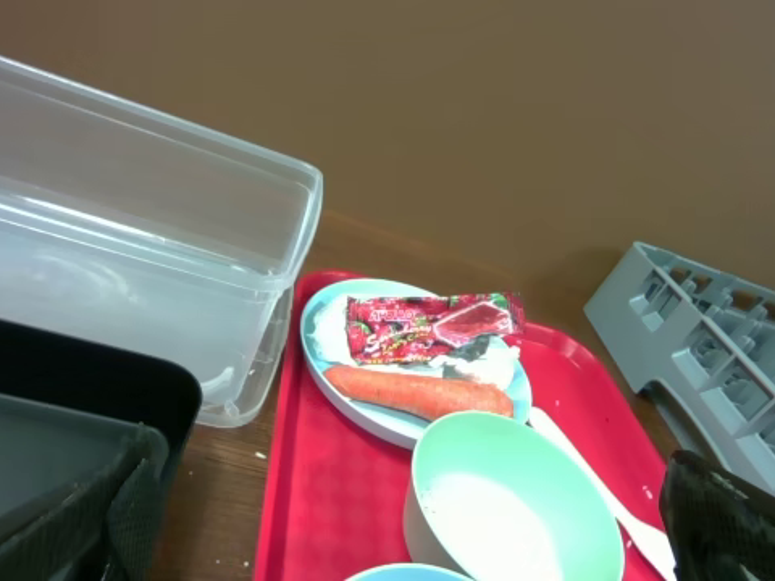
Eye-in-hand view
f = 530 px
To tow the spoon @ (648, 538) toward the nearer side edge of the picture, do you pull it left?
no
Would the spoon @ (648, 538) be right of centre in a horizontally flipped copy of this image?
no
